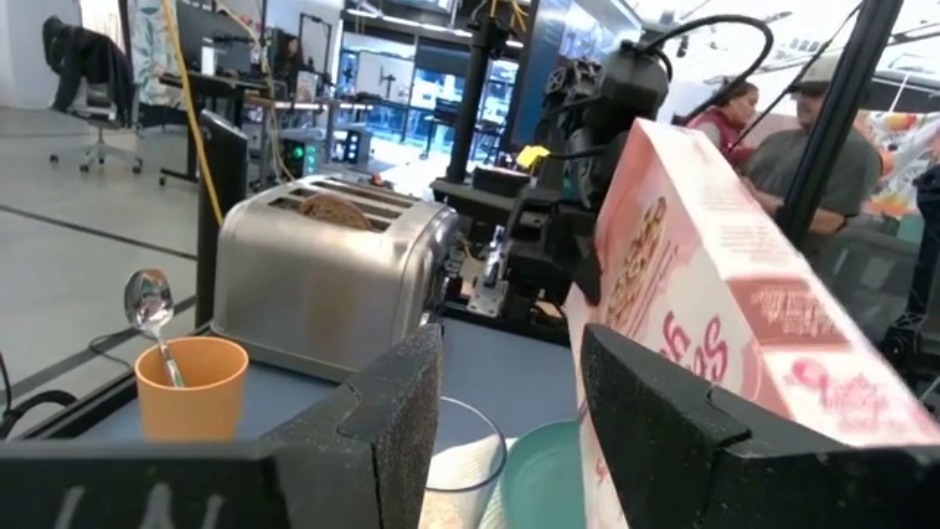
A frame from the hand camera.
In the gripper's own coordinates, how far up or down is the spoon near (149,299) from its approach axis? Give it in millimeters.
99 mm down
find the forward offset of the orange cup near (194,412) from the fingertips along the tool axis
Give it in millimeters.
205 mm
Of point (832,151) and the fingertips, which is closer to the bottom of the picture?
the fingertips
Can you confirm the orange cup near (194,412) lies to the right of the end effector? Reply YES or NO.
NO
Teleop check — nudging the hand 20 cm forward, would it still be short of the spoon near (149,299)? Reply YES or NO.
YES
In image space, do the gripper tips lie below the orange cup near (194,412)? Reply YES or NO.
NO
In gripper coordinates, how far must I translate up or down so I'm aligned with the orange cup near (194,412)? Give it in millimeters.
171 mm down
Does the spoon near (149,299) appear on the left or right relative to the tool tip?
left
